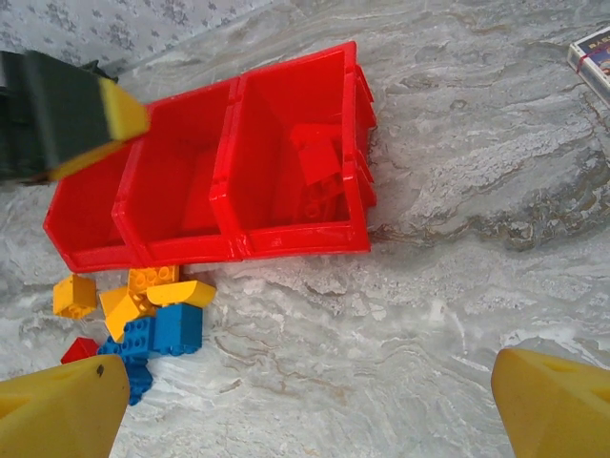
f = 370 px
Prompt: In a left-to-right mirrored copy of this picture, which half holds the blue brick at (178, 331): left or right?
Options: right | left
Response: right

Prompt: Relative to the curved yellow brick at (195, 293), is steering to the left a move away from or toward it?
Options: toward | away from
Response: toward

